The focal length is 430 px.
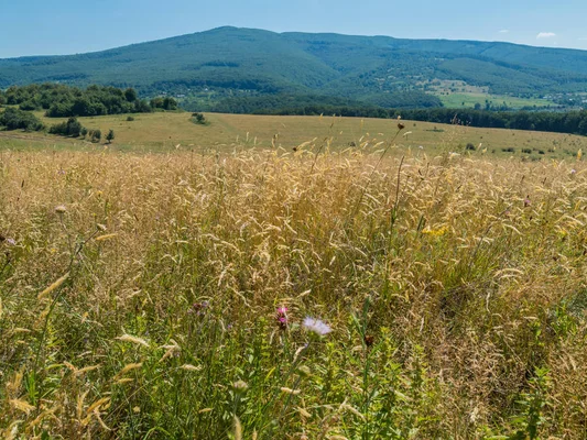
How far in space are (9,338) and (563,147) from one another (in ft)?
136

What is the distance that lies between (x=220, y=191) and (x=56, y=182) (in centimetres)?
352

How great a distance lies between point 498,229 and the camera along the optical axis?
4.02m

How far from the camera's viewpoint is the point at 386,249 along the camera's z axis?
123 inches

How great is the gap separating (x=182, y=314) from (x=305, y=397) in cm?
93

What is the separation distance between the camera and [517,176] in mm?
5901

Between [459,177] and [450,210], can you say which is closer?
[450,210]

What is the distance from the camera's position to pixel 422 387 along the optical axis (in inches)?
85.8

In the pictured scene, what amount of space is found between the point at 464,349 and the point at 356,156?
3488 mm

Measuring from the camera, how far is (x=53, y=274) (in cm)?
324

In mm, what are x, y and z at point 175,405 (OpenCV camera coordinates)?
(-505, 796, 1850)

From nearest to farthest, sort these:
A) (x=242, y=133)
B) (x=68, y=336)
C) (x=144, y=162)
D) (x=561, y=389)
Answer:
(x=561, y=389), (x=68, y=336), (x=144, y=162), (x=242, y=133)

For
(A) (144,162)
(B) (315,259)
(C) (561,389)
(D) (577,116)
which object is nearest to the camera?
(C) (561,389)

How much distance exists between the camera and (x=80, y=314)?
270cm

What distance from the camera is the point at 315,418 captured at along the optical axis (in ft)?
6.70

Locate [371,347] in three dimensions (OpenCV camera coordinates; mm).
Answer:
(465, 754, 2531)

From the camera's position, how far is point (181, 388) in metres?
1.92

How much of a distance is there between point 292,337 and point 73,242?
2.05 metres

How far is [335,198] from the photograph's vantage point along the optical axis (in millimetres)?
4320

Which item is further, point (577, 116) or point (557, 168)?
point (577, 116)

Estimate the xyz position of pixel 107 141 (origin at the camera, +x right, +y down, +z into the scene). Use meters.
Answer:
(-19.51, -8.27, 45.41)

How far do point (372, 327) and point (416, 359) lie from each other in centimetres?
87

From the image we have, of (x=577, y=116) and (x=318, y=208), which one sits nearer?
(x=318, y=208)
